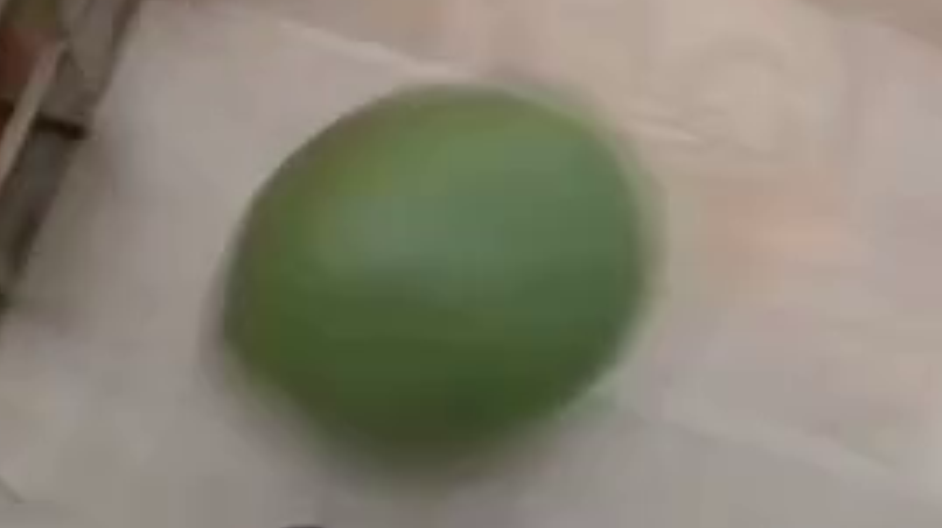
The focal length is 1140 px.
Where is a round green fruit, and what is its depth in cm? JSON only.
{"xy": [439, 264], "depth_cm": 14.1}
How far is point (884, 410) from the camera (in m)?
0.17
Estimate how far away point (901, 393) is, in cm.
17.6
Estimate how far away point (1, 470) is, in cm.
17.1
